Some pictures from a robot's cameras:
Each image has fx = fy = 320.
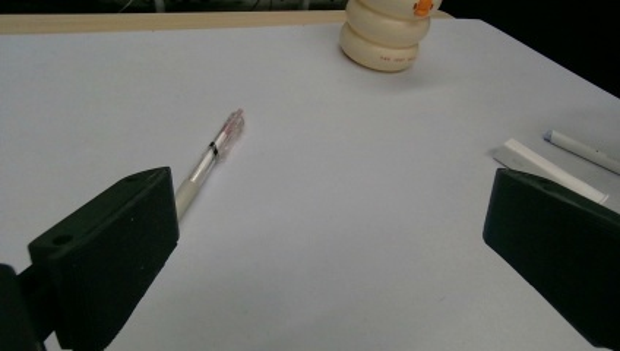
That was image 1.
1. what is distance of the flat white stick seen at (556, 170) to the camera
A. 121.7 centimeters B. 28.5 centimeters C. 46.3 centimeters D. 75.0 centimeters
B
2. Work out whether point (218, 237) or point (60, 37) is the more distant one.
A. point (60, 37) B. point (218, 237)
A
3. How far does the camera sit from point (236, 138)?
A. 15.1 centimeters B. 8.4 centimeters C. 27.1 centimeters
C
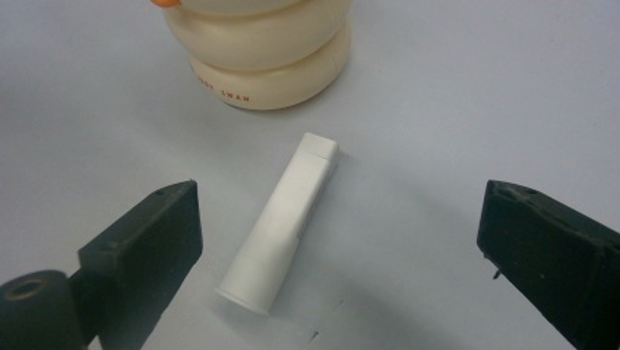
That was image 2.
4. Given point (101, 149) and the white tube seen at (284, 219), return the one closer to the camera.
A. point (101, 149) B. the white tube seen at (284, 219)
B
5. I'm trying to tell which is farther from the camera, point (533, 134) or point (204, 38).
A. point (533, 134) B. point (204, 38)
A
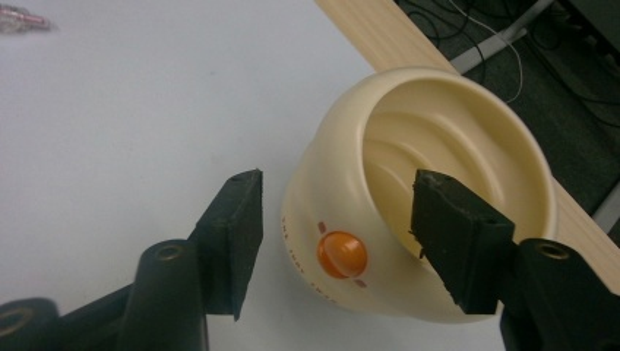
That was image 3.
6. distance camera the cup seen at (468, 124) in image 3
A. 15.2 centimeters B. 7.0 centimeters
A
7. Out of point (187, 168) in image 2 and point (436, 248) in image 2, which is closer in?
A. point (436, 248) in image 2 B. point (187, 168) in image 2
A
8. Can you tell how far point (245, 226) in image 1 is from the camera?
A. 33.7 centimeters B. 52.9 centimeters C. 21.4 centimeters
C
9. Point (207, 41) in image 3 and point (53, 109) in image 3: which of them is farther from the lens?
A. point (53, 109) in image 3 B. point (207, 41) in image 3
B
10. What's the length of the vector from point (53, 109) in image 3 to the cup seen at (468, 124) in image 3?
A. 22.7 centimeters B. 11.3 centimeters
A
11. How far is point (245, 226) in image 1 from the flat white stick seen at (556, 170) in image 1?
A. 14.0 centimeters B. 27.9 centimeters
B
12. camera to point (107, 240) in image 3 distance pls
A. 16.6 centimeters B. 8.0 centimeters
A
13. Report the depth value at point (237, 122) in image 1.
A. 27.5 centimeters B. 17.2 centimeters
A
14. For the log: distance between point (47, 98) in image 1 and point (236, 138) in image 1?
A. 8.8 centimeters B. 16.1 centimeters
B
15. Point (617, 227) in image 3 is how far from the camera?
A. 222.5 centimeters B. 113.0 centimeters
B
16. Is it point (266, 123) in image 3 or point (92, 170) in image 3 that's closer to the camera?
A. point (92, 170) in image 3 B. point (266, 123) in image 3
A
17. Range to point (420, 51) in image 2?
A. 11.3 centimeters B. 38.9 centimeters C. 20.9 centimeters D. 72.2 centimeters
C
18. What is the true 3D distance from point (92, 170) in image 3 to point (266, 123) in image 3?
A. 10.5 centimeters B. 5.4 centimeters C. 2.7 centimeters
A
